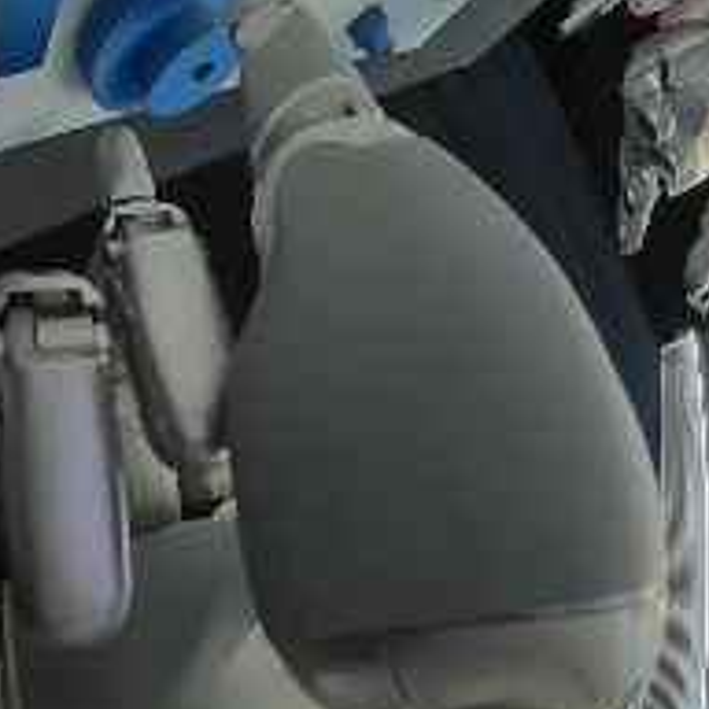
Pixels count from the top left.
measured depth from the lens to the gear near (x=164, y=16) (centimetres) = 11
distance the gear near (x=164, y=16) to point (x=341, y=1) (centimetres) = 13
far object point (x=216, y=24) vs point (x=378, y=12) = point (x=378, y=12)
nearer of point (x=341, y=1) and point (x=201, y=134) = point (x=341, y=1)
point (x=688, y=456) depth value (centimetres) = 206
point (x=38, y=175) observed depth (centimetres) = 17
